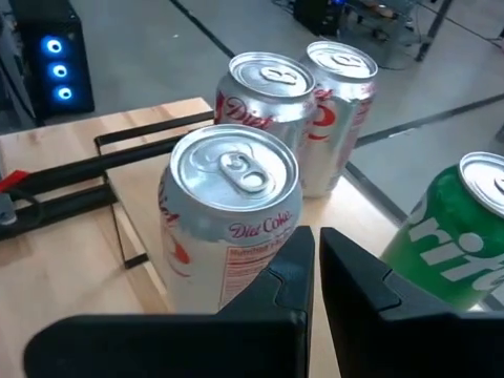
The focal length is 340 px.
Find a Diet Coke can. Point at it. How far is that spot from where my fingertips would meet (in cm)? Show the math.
Where the fingertips would meet: pixel (323, 243), depth ≈ 10.9 cm
Diet Coke can: pixel (232, 214), depth ≈ 13.1 cm
Forward = object depth - fingertip depth = 13.1 - 10.9 = 2.2 cm
Right of the fingertips ≈ -3.3 cm
Down from the fingertips ≈ -0.7 cm
Distance = √(forward² + right² + down²) = √(2.2² + (-3.3)² + (-0.7)²) = 4.0 cm
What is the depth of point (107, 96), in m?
1.883
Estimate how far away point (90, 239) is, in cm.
39.6
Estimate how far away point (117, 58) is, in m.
2.179
